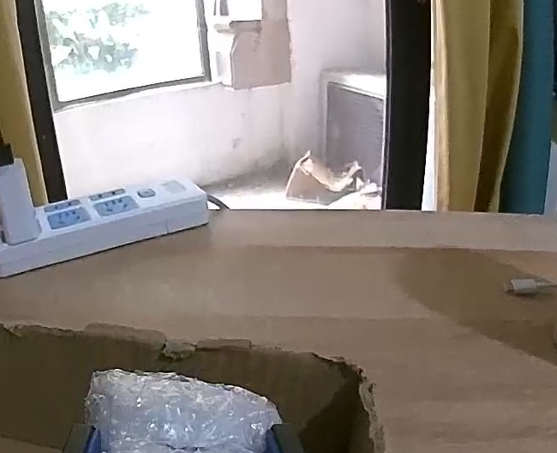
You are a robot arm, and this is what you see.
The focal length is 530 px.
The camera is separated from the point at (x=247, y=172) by 2.6m.
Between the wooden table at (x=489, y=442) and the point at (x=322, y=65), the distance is 2.5m.
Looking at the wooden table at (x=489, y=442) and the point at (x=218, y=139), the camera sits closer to the wooden table at (x=489, y=442).
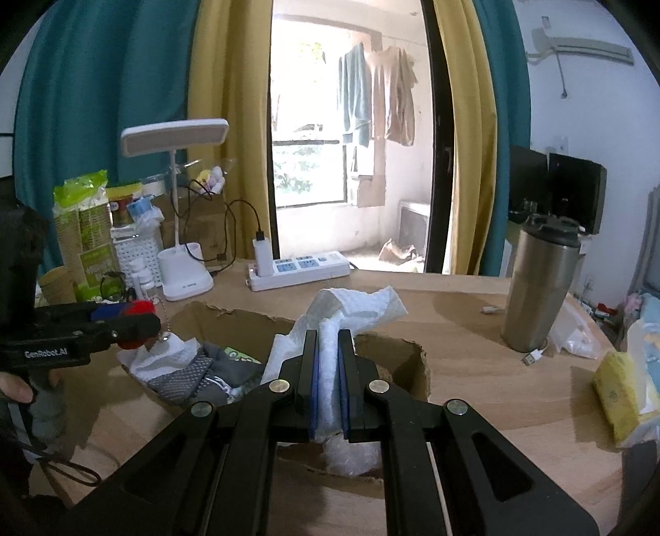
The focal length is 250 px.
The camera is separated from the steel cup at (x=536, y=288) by 0.2m.
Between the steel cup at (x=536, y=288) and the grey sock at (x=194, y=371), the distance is 0.4m.
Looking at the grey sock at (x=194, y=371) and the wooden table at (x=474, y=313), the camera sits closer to the grey sock.
